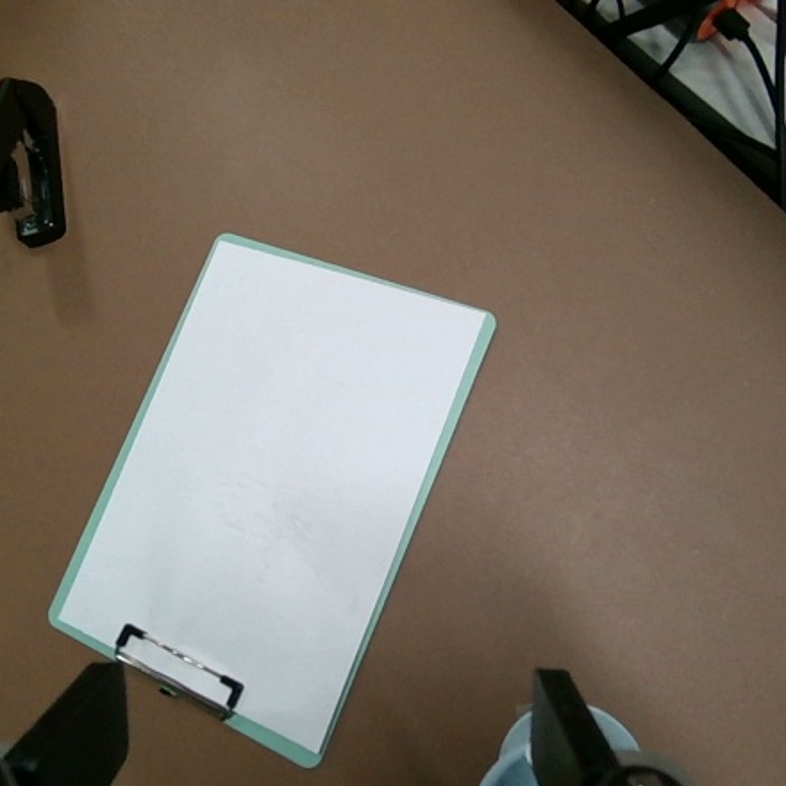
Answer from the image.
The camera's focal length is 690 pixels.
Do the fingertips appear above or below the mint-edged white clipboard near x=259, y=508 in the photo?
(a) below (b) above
a

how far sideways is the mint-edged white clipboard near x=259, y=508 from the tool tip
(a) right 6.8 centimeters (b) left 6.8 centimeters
b

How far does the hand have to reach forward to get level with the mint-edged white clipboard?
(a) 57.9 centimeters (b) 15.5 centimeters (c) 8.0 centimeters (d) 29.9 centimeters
d

